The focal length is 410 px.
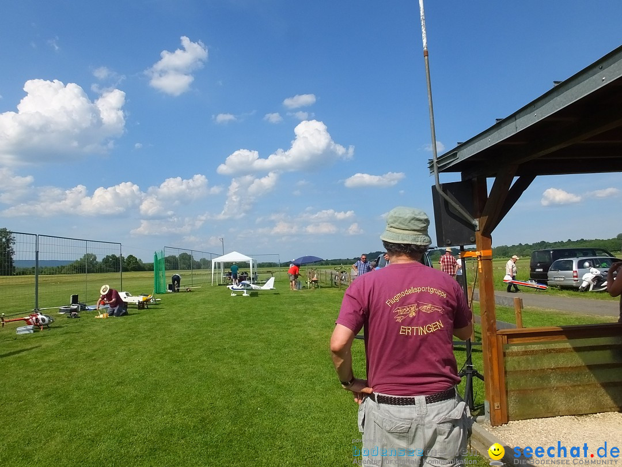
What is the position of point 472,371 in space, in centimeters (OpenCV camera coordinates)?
(185, 158, 468)

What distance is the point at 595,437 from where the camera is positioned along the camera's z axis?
13.0 feet

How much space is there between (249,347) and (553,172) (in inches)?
256

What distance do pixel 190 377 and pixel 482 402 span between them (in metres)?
4.35

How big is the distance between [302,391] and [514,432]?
110 inches

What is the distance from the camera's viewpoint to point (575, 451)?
12.3 feet

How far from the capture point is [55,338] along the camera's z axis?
33.2 ft

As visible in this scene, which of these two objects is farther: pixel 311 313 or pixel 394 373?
pixel 311 313

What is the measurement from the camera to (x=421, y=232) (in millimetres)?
2162

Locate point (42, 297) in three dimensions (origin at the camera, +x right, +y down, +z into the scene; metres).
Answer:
(-9.97, 2.38, 15.16)

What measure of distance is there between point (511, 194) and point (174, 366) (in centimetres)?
610

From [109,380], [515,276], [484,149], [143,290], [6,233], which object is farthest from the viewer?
[143,290]

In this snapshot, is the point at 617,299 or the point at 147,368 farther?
the point at 617,299

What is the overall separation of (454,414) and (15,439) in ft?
16.1

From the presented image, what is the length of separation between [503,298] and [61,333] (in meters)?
14.2

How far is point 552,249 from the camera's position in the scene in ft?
72.7

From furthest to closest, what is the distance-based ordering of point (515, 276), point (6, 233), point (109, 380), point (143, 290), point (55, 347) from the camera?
point (143, 290) > point (515, 276) > point (6, 233) > point (55, 347) > point (109, 380)

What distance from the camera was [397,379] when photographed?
1960 millimetres

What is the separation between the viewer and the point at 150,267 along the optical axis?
159 feet

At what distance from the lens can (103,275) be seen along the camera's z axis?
63.1 feet

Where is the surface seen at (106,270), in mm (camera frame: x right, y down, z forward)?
(-9672, 1732, 19359)

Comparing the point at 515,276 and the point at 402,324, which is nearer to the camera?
the point at 402,324

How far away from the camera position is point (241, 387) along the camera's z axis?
6.06 meters
